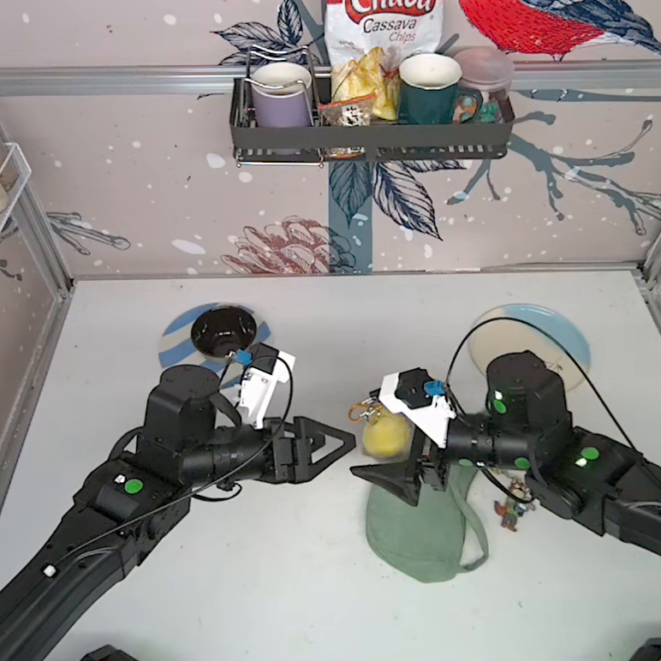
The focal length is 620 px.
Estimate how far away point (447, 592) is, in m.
0.849
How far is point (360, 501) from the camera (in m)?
0.924
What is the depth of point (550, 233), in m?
1.248
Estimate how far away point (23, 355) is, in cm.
115.9
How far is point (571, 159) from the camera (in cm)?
112.2
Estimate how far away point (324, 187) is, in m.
1.150
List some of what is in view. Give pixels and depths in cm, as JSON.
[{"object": "black bowl", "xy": [216, 324], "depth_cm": 107.6}]
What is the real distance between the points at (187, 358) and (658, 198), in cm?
93.5
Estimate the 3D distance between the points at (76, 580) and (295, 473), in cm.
22.2
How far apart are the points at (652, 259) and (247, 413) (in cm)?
96.6
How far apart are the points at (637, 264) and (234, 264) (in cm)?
83.0
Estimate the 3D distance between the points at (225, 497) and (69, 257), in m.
0.785
